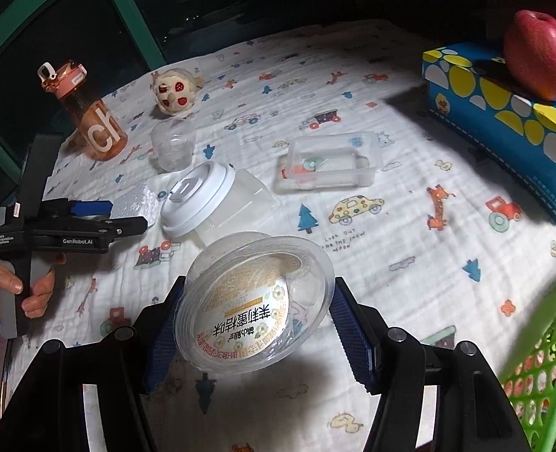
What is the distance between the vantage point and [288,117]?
1.106 ft

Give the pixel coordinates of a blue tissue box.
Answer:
(515,121)

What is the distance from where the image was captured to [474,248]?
166 mm

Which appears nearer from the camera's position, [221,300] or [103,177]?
[221,300]

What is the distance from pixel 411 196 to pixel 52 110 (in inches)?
33.96

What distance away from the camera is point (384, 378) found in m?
0.065

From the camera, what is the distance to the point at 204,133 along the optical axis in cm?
37.0

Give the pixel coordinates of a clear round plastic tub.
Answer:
(253, 310)

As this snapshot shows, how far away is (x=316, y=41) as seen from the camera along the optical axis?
1.655ft

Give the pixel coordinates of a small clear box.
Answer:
(328,166)

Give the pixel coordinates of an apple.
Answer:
(538, 53)

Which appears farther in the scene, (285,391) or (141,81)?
(141,81)

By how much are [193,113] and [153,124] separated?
99 mm

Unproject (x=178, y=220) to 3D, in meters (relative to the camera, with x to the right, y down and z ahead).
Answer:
(-0.090, -0.005, 0.228)

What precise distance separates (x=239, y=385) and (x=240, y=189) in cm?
16.3

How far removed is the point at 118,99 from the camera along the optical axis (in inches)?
20.77

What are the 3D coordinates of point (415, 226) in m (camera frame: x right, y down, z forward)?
(0.114, 0.001, 0.197)

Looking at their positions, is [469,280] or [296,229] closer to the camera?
[469,280]

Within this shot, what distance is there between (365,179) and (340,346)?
15.3cm

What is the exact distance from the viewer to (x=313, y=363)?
0.158 metres

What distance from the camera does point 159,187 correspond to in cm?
32.0
